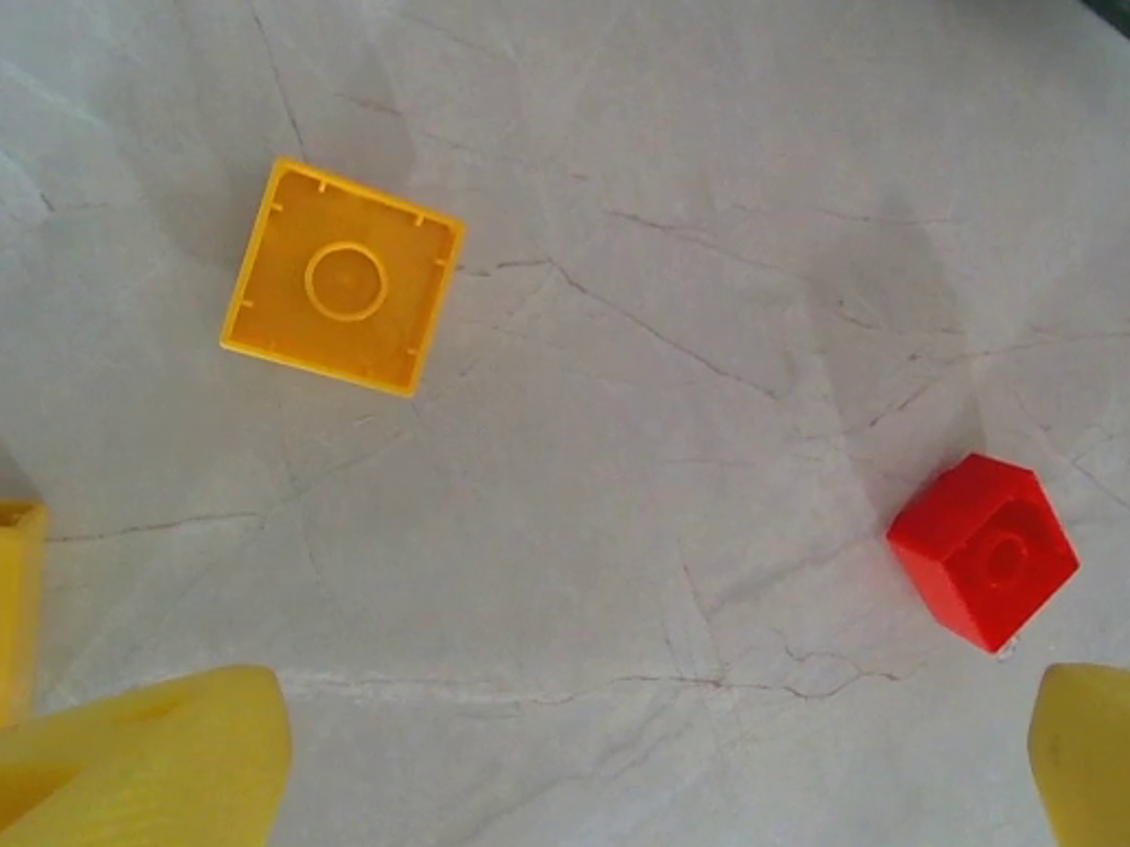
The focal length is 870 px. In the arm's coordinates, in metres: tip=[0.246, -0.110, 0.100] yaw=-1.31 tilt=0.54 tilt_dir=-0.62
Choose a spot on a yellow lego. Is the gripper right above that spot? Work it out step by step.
Yellow lego: at (349, 266)
Going straight down, the gripper lands at: (476, 517)
Offset right in the picture: about -0.023 m
Offset up in the picture: about 0.049 m
Picture right, in the arm's axes = (cos(yaw), sin(yaw)) = (cos(-1.31), sin(-1.31)) = (0.258, -0.966)
Picture up, in the arm's axes = (-sin(yaw), cos(yaw)) = (0.966, 0.258)
Move = offset right * picture right + offset up * picture up = -0.023 * (0.258, -0.966) + 0.049 * (0.966, 0.258) = (0.041, 0.035) m
New position = tip + move = (0.246, -0.110) + (0.041, 0.035) = (0.287, -0.075) m
Length of the move = sqrt(0.041^2 + 0.035^2) = 0.054 m
Lined up (within 0.02 m)? 0.054 >= 0.02, so no
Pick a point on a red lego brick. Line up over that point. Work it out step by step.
Red lego brick: at (984, 547)
Going straight down, the gripper lands at: (476, 517)
Offset right in the picture: about 0.109 m
Offset up in the picture: about -0.015 m
Picture right, in the arm's axes = (cos(yaw), sin(yaw)) = (cos(-1.31), sin(-1.31)) = (0.258, -0.966)
Picture up, in the arm's axes = (-sin(yaw), cos(yaw)) = (0.966, 0.258)
Move = offset right * picture right + offset up * picture up = 0.109 * (0.258, -0.966) + (-0.015) * (0.966, 0.258) = (0.014, -0.109) m
New position = tip + move = (0.246, -0.110) + (0.014, -0.109) = (0.260, -0.219) m
Length of the move = sqrt(0.014^2 + (-0.109)^2) = 0.110 m
Lined up before the move (within 0.02 m)? 0.110 >= 0.02, so no
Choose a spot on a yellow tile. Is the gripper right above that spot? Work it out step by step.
Yellow tile: at (3, 534)
Going straight down, the gripper lands at: (476, 517)
Offset right in the picture: about -0.074 m
Offset up in the picture: about 0.009 m
Picture right, in the arm's axes = (cos(yaw), sin(yaw)) = (cos(-1.31), sin(-1.31)) = (0.258, -0.966)
Picture up, in the arm's axes = (-sin(yaw), cos(yaw)) = (0.966, 0.258)
Move = offset right * picture right + offset up * picture up = -0.074 * (0.258, -0.966) + 0.009 * (0.966, 0.258) = (-0.010, 0.074) m
New position = tip + move = (0.246, -0.110) + (-0.010, 0.074) = (0.236, -0.036) m
Length of the move = sqrt((-0.010)^2 + 0.074^2) = 0.075 m
Lined up (within 0.02 m)? 0.075 >= 0.02, so no
